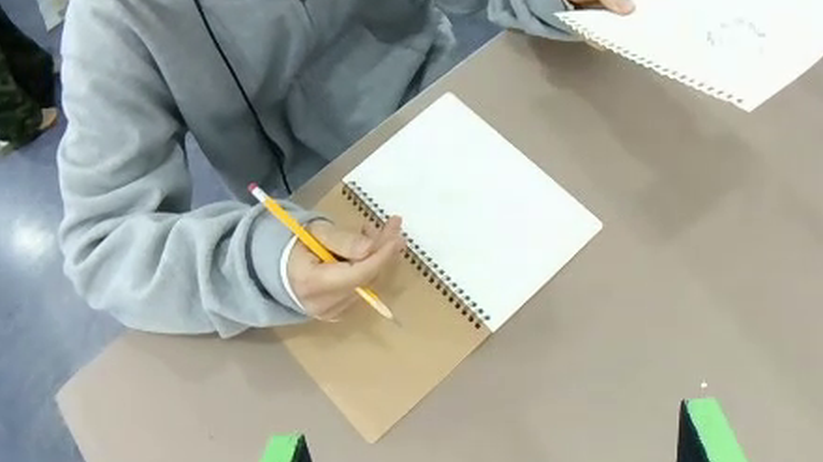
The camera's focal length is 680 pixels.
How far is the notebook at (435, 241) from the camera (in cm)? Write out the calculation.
True size ≈ 27.9 cm
Edge pixels: (301, 364), (526, 158)
Size in pixels = √((526 - 301)² + (364 - 158)²) = 305 px
Depth = focal length × true size / size in pixels = 680 × 27.9 / 305 = 62.2 cm
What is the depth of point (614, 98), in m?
0.641
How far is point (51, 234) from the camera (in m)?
1.711
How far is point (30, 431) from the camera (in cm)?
149.2
